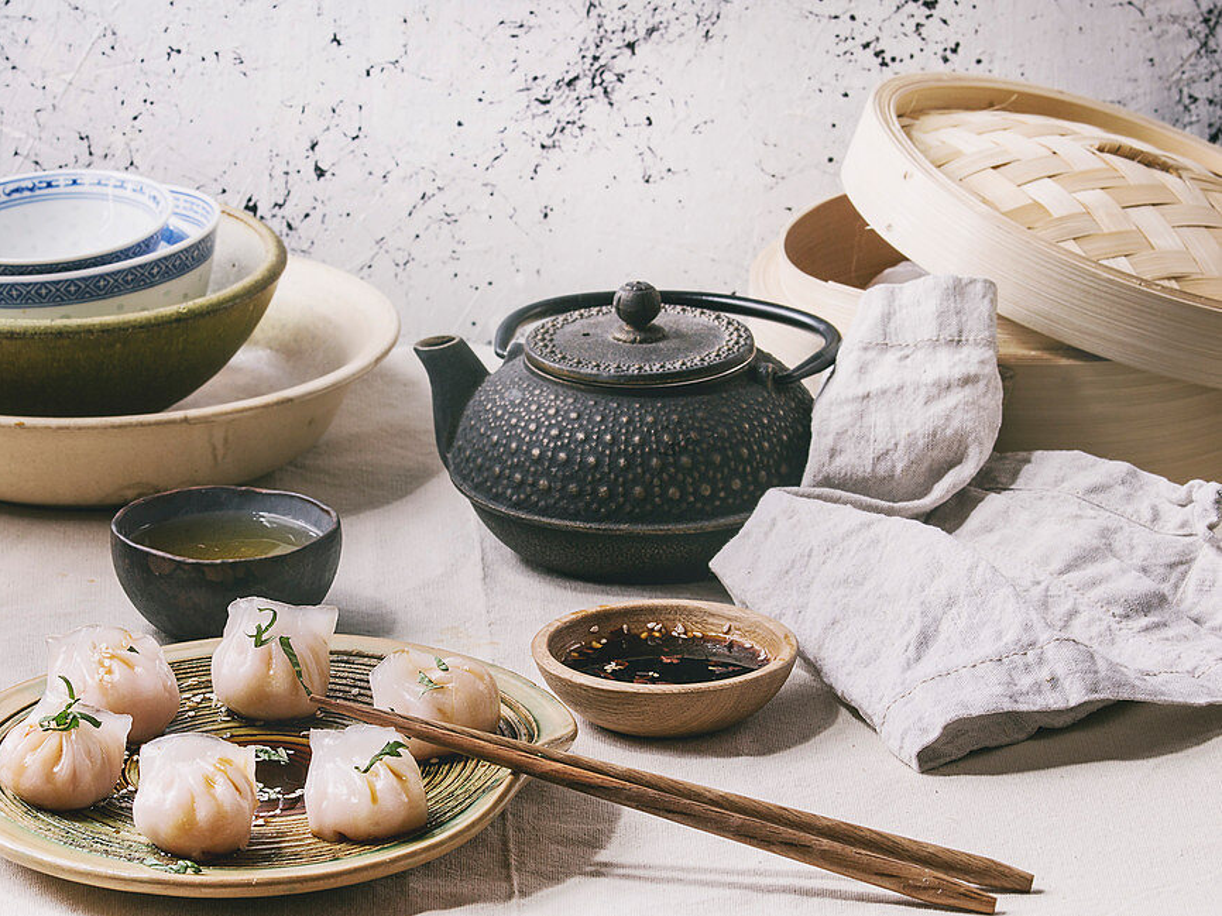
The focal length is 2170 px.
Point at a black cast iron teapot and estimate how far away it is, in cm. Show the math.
Position in the image: (625, 429)
Opposite edges: (439, 448), (812, 404)
Span in the image = √((812 − 439)² + (448 − 404)²) = 376 px
Actual span ≈ 14.3 cm
Depth = focal length × actual span ÷ span in the image = 2170 × 14.3 ÷ 376 = 82.5 cm
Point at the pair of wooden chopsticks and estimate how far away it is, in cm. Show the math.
Position in the image: (734, 816)
Opposite edges: (311, 697), (1025, 889)
Span in the image = √((1025 − 311)² + (889 − 697)²) = 739 px
Actual span ≈ 23.1 cm
Depth = focal length × actual span ÷ span in the image = 2170 × 23.1 ÷ 739 = 67.8 cm
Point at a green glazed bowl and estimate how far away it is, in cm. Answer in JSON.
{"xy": [61, 345], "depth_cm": 88.3}
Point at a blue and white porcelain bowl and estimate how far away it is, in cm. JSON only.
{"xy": [86, 285], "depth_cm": 89.5}
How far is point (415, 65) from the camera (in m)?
1.13
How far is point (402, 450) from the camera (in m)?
1.00
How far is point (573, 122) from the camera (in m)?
1.14
